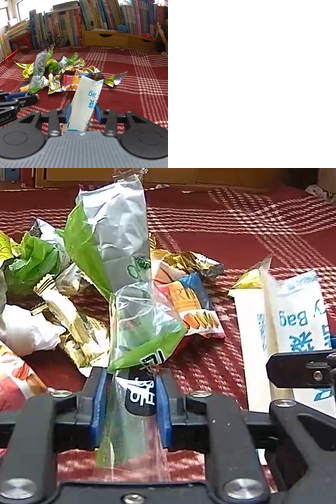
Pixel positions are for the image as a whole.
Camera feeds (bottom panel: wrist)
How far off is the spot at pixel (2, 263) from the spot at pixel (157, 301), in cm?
~12.8 centimeters
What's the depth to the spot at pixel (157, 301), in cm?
~17.1 centimeters
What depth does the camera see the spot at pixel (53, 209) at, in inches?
~17.2 inches
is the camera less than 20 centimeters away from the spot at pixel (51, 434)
Yes
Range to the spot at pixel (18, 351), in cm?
~23.0 centimeters
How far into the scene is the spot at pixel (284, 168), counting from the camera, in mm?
~626 millimeters
